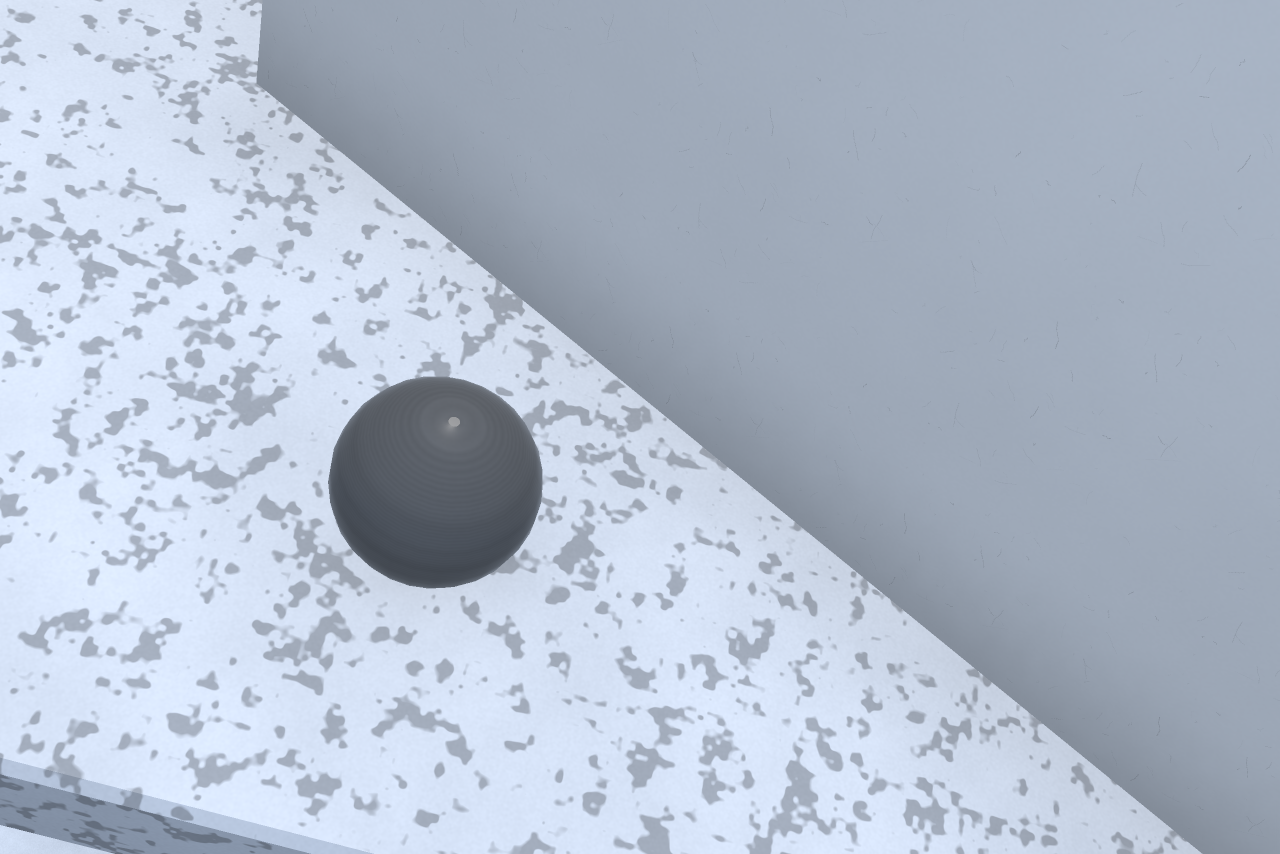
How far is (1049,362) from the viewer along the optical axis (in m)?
0.24

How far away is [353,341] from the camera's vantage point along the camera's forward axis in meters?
0.30

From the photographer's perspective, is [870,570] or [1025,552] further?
[870,570]

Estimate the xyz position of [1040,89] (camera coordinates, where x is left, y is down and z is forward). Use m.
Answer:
(-0.061, -0.052, 0.217)

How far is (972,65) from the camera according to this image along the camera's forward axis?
0.727ft

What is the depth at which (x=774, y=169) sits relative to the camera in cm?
25.8

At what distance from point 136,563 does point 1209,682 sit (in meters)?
0.20

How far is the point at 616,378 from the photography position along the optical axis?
0.32 metres

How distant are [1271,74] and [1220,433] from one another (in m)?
0.06

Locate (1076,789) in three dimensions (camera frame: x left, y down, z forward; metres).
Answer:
(-0.089, 0.074, 0.290)

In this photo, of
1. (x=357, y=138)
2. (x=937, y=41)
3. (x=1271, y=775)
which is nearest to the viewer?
(x=937, y=41)

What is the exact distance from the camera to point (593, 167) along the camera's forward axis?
28.6 cm

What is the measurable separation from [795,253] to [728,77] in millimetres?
35

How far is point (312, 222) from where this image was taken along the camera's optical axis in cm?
32.1

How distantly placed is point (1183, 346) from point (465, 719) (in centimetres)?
14.1

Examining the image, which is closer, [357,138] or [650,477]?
[650,477]

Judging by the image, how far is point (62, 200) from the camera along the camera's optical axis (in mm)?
306

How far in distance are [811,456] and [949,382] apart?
0.04m

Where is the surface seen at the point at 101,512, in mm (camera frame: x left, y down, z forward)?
(101, 16, 267)

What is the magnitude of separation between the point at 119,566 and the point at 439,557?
0.201 ft

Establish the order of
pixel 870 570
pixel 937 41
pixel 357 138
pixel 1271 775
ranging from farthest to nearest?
pixel 357 138 → pixel 870 570 → pixel 1271 775 → pixel 937 41

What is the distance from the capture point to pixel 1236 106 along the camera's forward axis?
0.656 feet

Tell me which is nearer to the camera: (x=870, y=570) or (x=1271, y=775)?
(x=1271, y=775)
